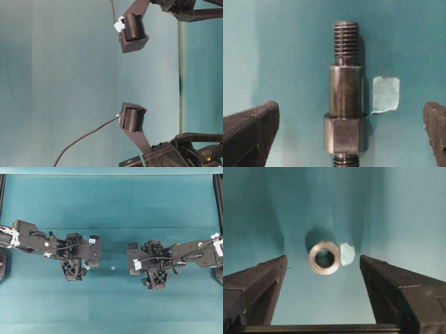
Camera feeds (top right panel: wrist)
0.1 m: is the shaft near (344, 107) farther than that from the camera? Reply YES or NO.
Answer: YES
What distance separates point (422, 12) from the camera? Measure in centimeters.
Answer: Point (422, 12) is at a depth of 17.0 cm.
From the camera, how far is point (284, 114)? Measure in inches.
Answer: Point (284, 114) appears at a camera distance of 7.1 in.
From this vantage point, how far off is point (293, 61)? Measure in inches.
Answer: Point (293, 61) appears at a camera distance of 6.9 in.
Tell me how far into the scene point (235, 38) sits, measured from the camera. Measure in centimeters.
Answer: The distance between the lens and point (235, 38) is 17.5 cm.
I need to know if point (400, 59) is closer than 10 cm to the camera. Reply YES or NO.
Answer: NO
